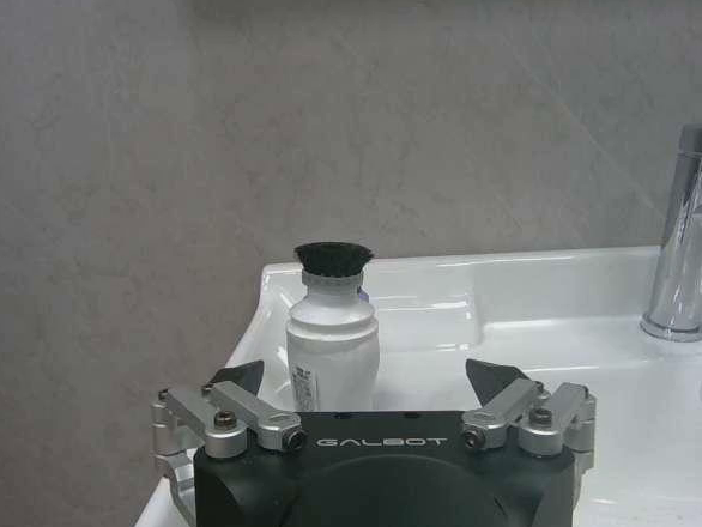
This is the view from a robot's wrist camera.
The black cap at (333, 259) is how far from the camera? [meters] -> 0.292
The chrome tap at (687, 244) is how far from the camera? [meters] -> 0.413
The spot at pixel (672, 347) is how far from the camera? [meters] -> 0.424
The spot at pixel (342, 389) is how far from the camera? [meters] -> 0.292
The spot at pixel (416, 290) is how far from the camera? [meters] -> 0.470
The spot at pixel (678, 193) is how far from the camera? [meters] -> 0.407
